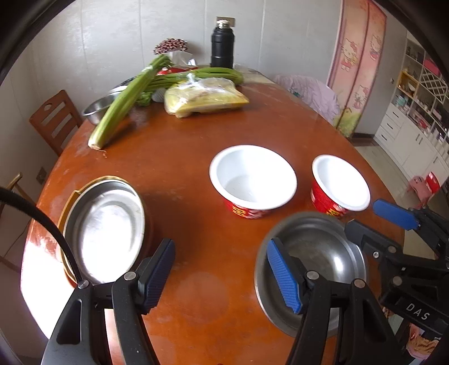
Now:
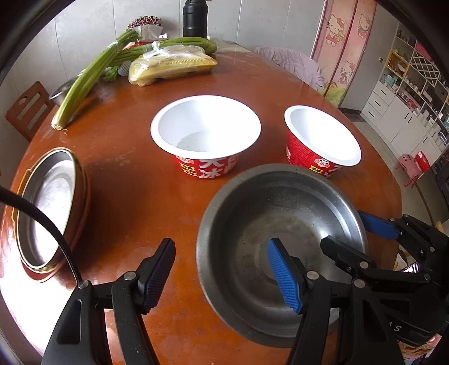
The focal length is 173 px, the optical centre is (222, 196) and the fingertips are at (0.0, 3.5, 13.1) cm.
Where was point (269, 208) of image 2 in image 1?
[298, 243]
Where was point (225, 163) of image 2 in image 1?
[269, 209]
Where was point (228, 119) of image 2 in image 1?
[267, 169]
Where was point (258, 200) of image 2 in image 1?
[292, 238]
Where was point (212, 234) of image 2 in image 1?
[265, 264]
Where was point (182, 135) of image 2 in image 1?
[229, 179]
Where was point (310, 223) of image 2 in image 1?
[326, 254]
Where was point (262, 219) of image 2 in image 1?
[293, 251]
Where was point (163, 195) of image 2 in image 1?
[216, 231]
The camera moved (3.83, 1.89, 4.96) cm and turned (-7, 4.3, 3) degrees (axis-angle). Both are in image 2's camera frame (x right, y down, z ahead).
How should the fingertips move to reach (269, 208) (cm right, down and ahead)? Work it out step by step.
Match in image 1: (298, 243)
Lens distortion: too large to triangulate
Depth by eye ≈ 15.6 cm
Right of the camera ≈ 4.4 cm
Down from the camera ≈ 1.1 cm
Offset = (right, down, depth) − fingertips = (4.4, 1.1, 15.6) − (0.0, 3.5, 13.1) = (4.4, -2.4, 2.5) cm
Between the fingers? no
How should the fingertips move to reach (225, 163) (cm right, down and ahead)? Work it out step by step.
Match in image 1: (269, 209)
Lens distortion: small
With the camera's turn undone = (269, 209) rotated by (7, -4.3, -3) degrees = (255, 186)
Shift in x = 255 − 225 = 30 px
Pixels from centre = 255 − 222 = 33 px
Depth = (focal length × move right − pixels from centre × move ahead) ÷ shift = (173 × 3.83 − 33 × 4.96) ÷ 30 = (662.59 − 163.68) ÷ 30 = 498.91 ÷ 30 = 16.6 cm
Right of the camera = (x − centre x) × depth ÷ focal length = (225 − 222) × 16.6 ÷ 173 = 0.3 cm
Down from the camera = (y − centre y) × depth ÷ focal length = (163 − 196) × 16.6 ÷ 173 = -3.2 cm
Offset = (right, down, depth) − fingertips = (0.3, -3.2, 16.6) − (0.0, 3.5, 13.1) = (0.3, -6.7, 3.5) cm
Between the fingers? no
